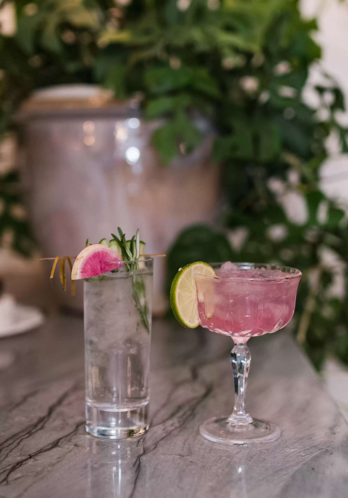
Query: Which object is longer along its longest side, the coupe cocktail glass near (245, 320) or the wooden skewer? Answer in a sentence.
Result: The larger object between the coupe cocktail glass near (245, 320) and the wooden skewer turns out to be the coupe cocktail glass.
Query: Which object is longer along its longest side, the rosemary sprig or the tall highball glass near (118, 350)? Answer in a sentence.
Result: The larger object between the rosemary sprig and the tall highball glass near (118, 350) turns out to be the tall highball glass.
Query: The tall highball glass near (118, 350): how wide? Answer in a sentence.
Result: The breadth of the tall highball glass near (118, 350) is about 2.1 in.
Query: Give the depth of the tall highball glass near (118, 350) relative to the camera. Answer in a sentence.
Result: Relative to the camera, the tall highball glass near (118, 350) sits at a depth of 26.1 in.
